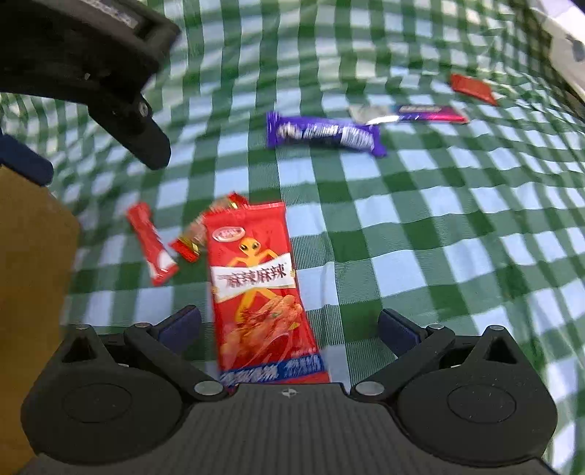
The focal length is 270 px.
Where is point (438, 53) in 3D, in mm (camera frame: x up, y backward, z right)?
(320, -322, 249)

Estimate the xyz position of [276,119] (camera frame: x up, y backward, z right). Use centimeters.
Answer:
(11.9, -24.3, -1.3)

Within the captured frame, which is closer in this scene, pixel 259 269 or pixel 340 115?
pixel 259 269

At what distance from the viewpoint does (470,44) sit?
0.309 meters

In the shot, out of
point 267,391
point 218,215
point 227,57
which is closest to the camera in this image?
point 267,391

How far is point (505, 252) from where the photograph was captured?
0.162 meters

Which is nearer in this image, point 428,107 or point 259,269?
point 259,269

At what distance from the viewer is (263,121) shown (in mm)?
284

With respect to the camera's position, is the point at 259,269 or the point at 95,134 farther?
the point at 95,134

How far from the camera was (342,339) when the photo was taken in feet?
0.498

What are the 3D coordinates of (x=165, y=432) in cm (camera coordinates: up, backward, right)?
(-3.6, -3.9, -2.4)

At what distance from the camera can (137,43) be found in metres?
0.054

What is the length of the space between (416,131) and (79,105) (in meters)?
0.542

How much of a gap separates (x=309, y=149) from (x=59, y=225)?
26.5 centimetres

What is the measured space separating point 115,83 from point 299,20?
1.221 feet

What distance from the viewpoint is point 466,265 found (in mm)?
165

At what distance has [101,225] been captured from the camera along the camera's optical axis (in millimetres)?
233

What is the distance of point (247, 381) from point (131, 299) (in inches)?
4.42

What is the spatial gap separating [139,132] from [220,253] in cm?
10.7

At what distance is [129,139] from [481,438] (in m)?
0.139

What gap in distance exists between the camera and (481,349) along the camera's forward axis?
0.065 m

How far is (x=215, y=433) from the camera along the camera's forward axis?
1.63 inches

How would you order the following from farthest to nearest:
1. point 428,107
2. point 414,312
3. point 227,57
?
point 227,57 → point 428,107 → point 414,312
